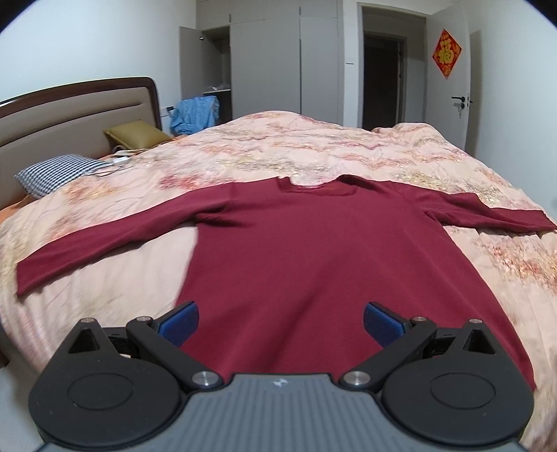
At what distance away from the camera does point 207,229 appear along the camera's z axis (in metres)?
0.392

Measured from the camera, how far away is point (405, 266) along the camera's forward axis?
0.305 m

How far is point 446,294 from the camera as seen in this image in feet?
0.843

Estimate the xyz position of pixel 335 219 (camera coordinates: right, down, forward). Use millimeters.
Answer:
(89, -34, 411)

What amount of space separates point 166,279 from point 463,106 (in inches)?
101.96

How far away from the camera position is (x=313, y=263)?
0.979 ft

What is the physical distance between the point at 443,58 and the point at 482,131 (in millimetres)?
857

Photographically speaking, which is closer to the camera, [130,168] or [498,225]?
[498,225]

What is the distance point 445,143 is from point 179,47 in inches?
110.20

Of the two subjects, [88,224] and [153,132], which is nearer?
[88,224]

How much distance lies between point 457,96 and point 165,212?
261.0 centimetres

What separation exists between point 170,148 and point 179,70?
205.8cm

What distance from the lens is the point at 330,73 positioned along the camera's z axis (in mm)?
2401

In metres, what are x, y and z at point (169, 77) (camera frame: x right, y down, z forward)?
(-1.181, -1.741, 2.167)

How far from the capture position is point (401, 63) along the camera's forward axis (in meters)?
3.159

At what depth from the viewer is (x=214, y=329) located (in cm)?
23.0

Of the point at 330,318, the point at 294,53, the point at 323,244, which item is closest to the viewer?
the point at 330,318

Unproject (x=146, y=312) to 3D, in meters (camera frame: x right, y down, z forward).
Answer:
(-0.151, 0.080, 0.258)

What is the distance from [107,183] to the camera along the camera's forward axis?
2.051ft

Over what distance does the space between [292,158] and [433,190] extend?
1.474 feet

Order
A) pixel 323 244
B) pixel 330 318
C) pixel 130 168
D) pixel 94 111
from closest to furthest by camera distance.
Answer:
1. pixel 330 318
2. pixel 323 244
3. pixel 130 168
4. pixel 94 111

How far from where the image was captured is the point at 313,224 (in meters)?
0.400

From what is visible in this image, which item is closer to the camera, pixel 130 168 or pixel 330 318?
pixel 330 318
